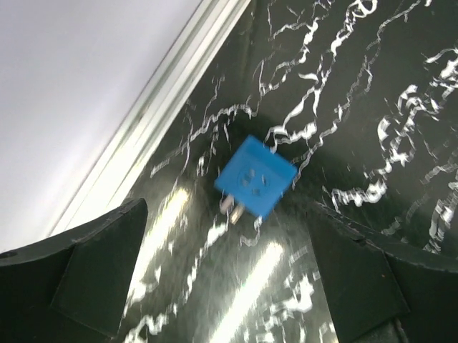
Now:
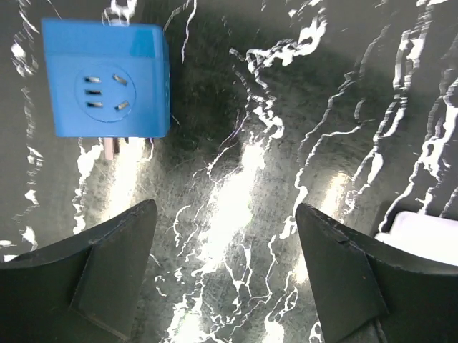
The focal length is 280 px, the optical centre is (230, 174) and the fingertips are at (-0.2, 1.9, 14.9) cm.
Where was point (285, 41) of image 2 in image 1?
[359, 190]
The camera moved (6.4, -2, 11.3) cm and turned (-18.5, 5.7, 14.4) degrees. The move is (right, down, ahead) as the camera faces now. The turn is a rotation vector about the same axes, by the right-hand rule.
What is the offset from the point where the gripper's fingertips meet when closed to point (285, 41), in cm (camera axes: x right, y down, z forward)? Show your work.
In image 1: (359, 190)
Lens distortion: small
With the camera's turn undone = (359, 190) rotated by (18.5, -5.7, -14.4) degrees = (321, 70)
Parallax in x = 321 - 285 = 36 px
Pixels from centre = 321 - 230 = 91 px
Depth = (focal length * move right - pixels from centre * move ahead) / parallax = (280 * 6.4 - 91 * 11.3) / 36 = (1792 - 1028.3) / 36 = 763.7 / 36 = 21.2 cm
Right of the camera = (x - centre x) * depth / focal length = (285 - 230) * 21.2 / 280 = 4.2 cm
Down from the camera = (y - centre y) * depth / focal length = (41 - 174) * 21.2 / 280 = -10.1 cm
From the fingertips = (right, down, depth) - fingertips = (4.2, -10.1, 21.2) - (-0.2, 1.9, 14.9) = (4.4, -12.0, 6.3) cm
If I closed now, would that point be between the fingertips? no
